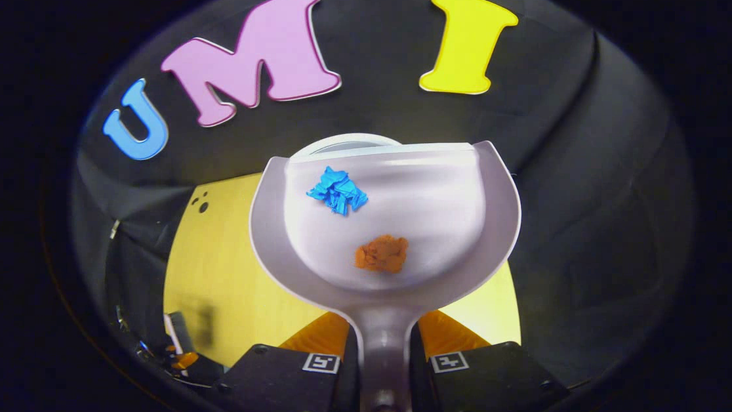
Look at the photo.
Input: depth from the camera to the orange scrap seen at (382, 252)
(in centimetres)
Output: 14.9 centimeters
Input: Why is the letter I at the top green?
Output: It isn't green; it's yellow.
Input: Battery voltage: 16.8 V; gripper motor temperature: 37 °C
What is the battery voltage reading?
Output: The battery voltage reads 16.8 V.
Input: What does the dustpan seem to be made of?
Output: The dustpan seems to be made of plastic.
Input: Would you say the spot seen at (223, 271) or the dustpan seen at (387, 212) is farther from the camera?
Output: the spot seen at (223, 271)
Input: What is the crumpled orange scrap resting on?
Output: The orange scrap is resting in the dustpan.
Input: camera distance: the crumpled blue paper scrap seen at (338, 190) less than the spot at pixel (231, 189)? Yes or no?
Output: yes
